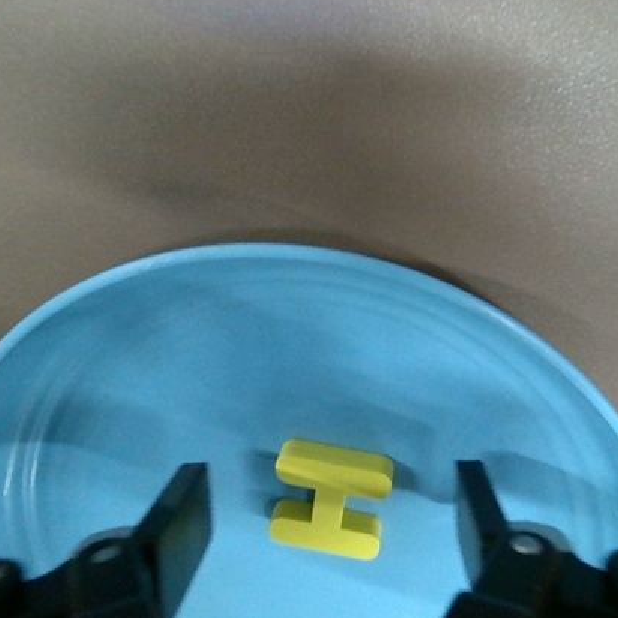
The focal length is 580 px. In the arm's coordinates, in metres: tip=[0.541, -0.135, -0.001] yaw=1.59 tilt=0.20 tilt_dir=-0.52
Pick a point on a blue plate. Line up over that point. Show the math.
Blue plate: pixel (188, 345)
Where the gripper would land: (332, 482)
Offset right in the picture ≈ -0.037 m
Offset up in the picture ≈ 0.042 m
Picture right, in the arm's axes = (cos(yaw), sin(yaw)) = (cos(1.59), sin(1.59)) = (-0.019, 1.000)
Picture up, in the arm's axes = (-sin(yaw), cos(yaw)) = (-1.000, -0.019)
Move = offset right × picture right + offset up × picture up = -0.037 × (-0.019, 1.000) + 0.042 × (-1.000, -0.019) = (-0.041, -0.038) m
New position = tip + move = (0.541, -0.135) + (-0.041, -0.038) = (0.500, -0.173) m
Distance to move = √((-0.041)² + (-0.038)²) = 0.056 m
Already lined up (within 0.02 m)? 0.056 ≥ 0.02, so no
